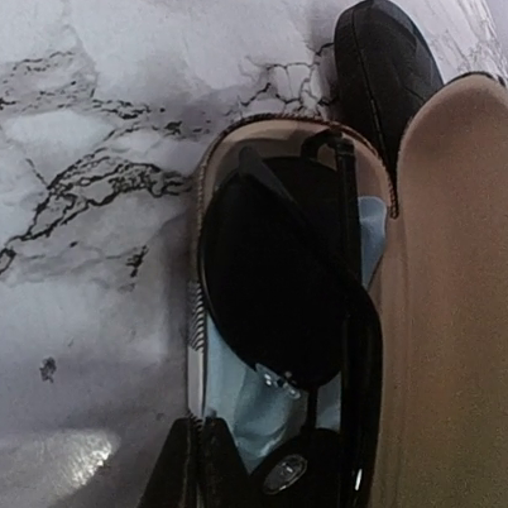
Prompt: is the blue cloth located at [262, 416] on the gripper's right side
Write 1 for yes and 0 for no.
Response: 1

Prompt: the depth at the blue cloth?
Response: 96 mm

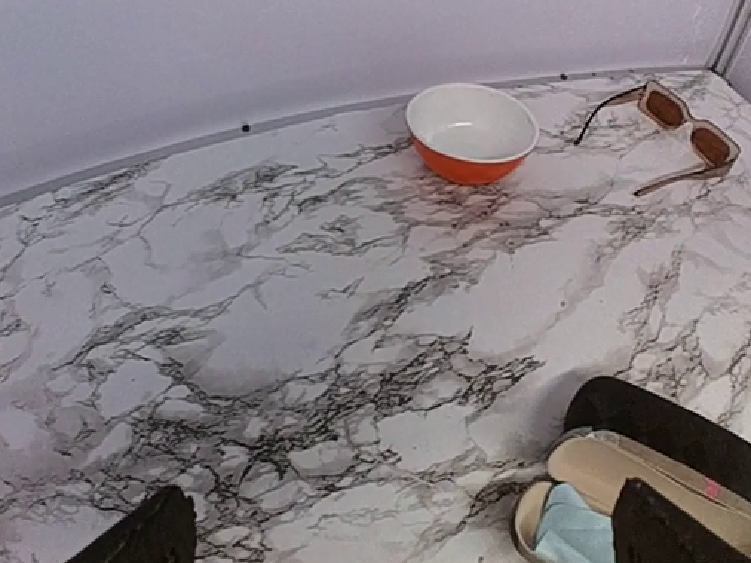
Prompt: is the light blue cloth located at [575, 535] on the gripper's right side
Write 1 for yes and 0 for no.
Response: 1

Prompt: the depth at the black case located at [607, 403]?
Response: 288 mm

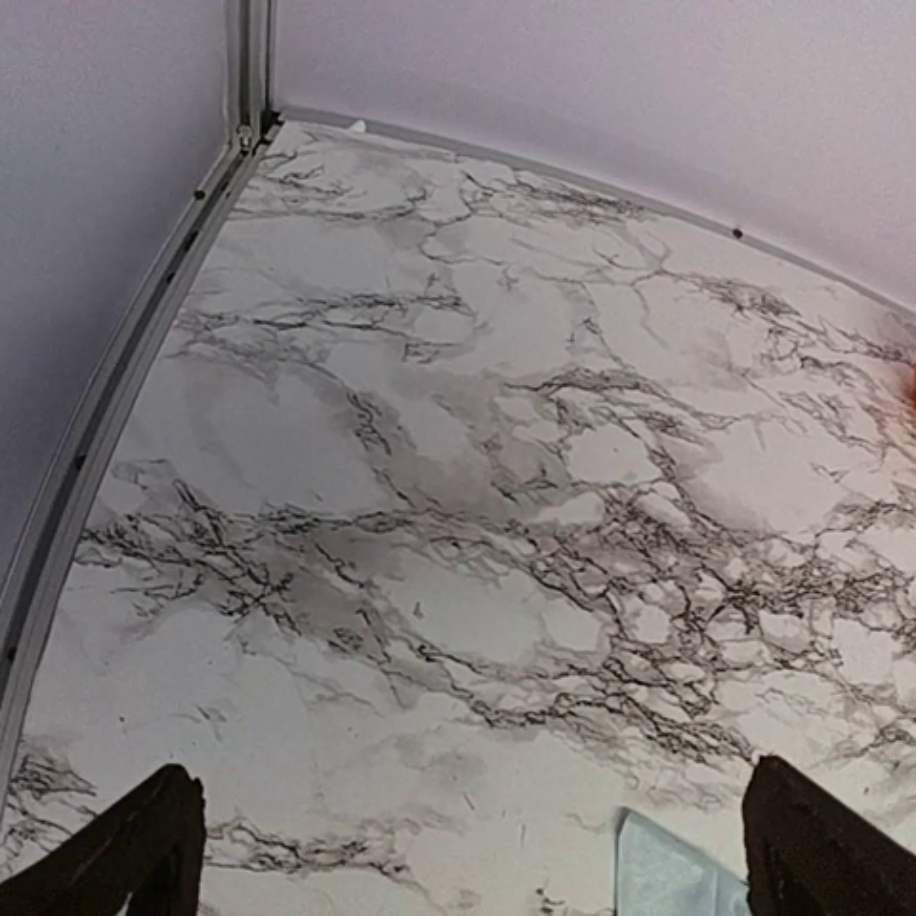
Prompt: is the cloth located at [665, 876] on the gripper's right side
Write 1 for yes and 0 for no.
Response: 1

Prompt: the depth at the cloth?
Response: 262 mm

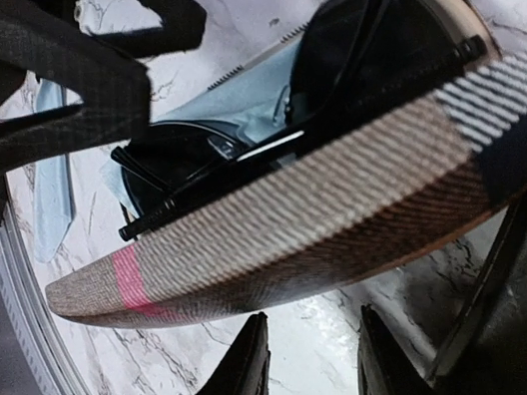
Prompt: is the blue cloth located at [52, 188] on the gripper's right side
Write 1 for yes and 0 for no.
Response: 0

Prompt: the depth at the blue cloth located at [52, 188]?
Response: 206 mm

